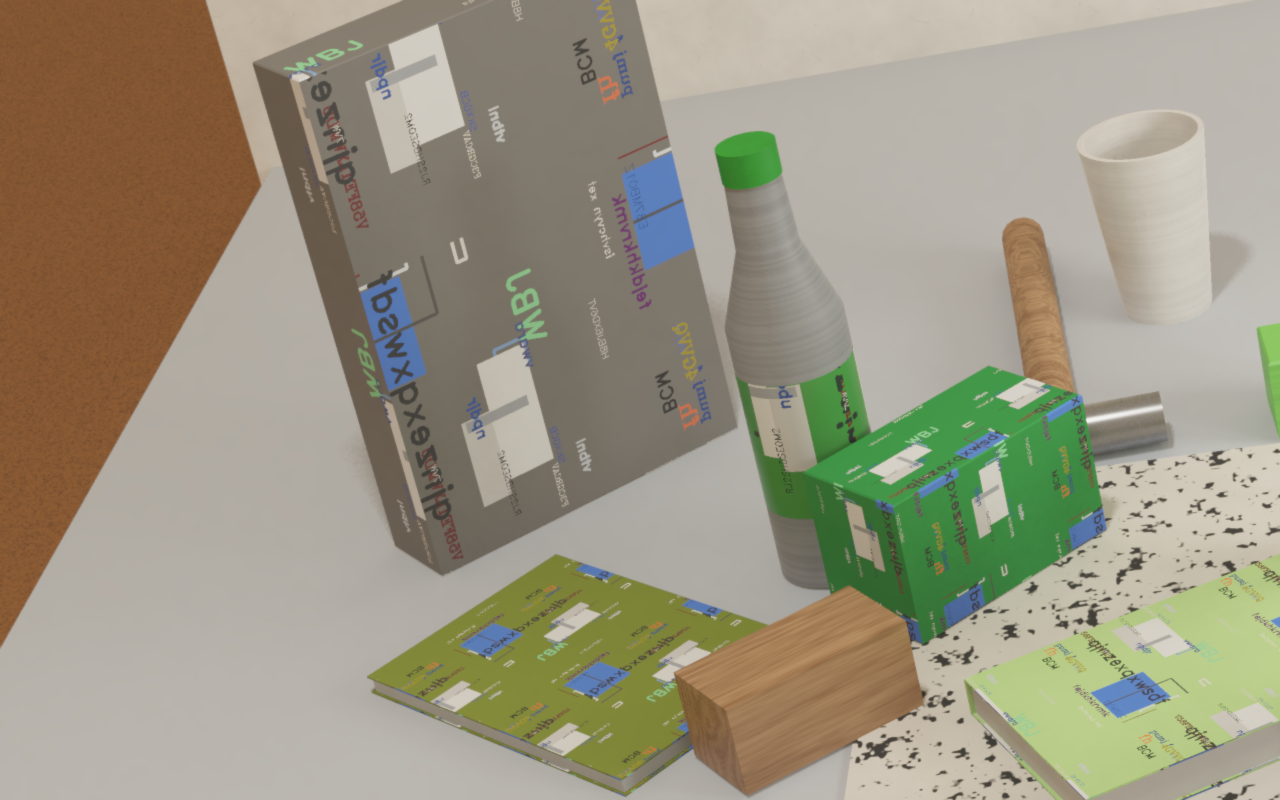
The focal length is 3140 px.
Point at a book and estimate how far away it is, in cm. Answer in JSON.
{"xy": [568, 671], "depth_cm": 154.6}
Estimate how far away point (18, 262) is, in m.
4.533
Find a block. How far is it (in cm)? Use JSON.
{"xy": [799, 689], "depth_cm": 142.3}
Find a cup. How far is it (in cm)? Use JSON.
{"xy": [1152, 211], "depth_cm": 172.3}
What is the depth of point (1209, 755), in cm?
134.5
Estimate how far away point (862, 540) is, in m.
1.511
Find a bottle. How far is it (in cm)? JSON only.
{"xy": [785, 349], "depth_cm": 152.1}
